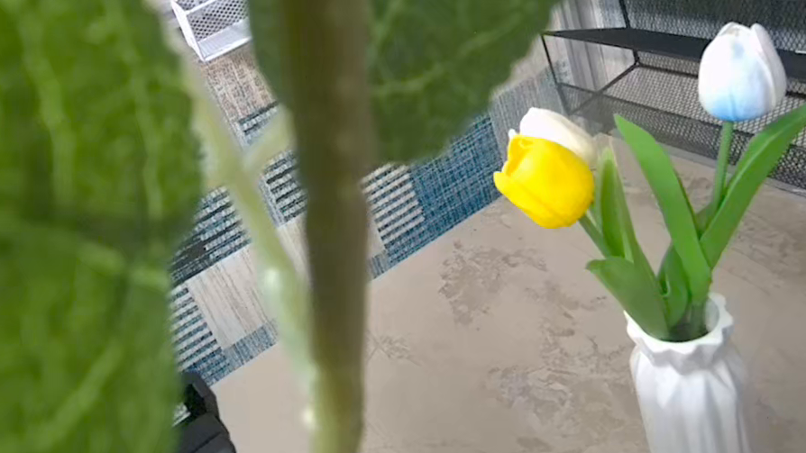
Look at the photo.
I'd like to know the width of the yellow tulip at (544, 180). Give it in cm. Digits only.
=> 4
